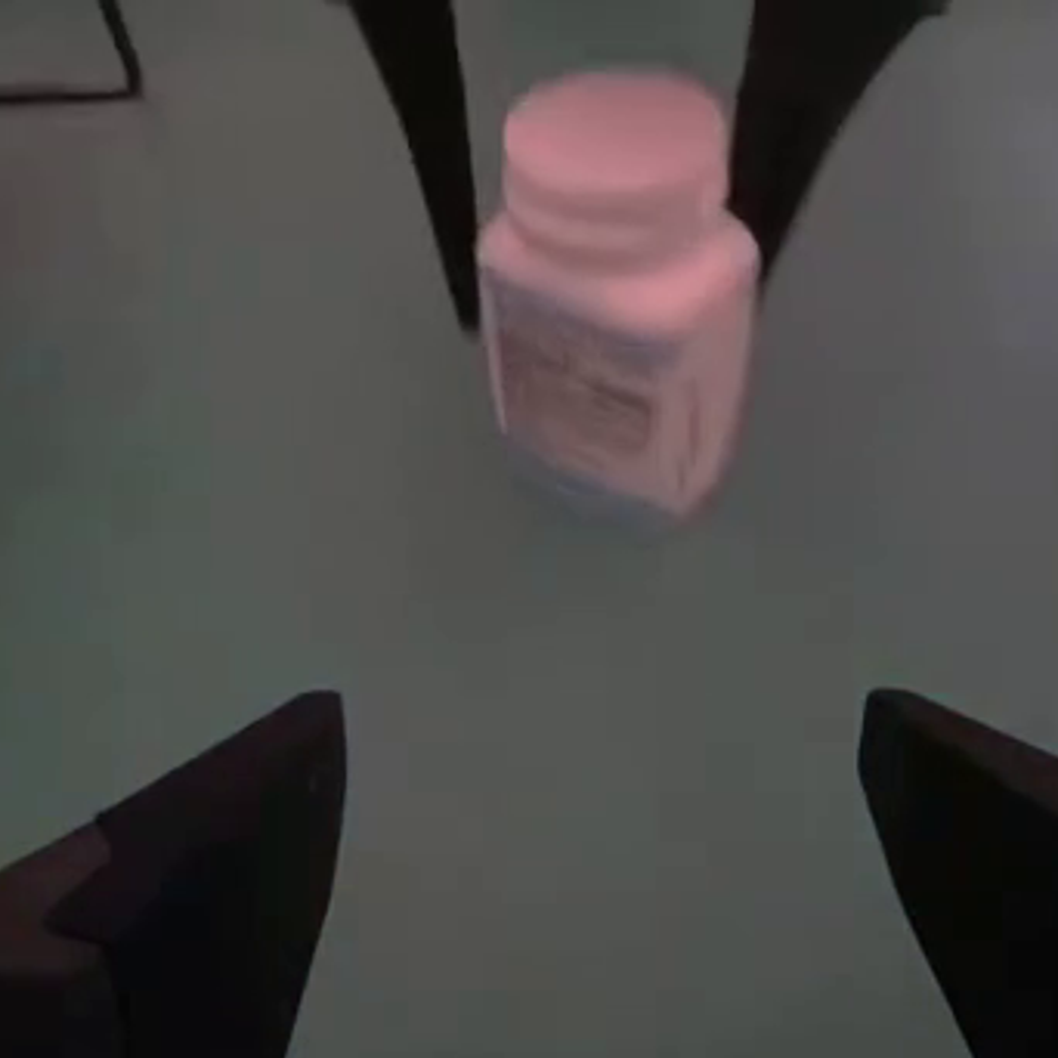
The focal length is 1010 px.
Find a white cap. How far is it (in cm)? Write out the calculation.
Location: (614, 187)
Endpoints: (505, 162), (725, 162)
Apparent size = 725 − 505 = 220 px
True size ≈ 3.9 cm
Distance = focal length × true size ÷ apparent size = 1010 × 3.9 ÷ 220 = 17.9 cm
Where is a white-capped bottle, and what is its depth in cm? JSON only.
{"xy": [620, 261], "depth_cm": 17.9}
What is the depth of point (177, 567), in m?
0.238
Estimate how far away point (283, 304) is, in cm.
30.0
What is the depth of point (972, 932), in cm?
8.6
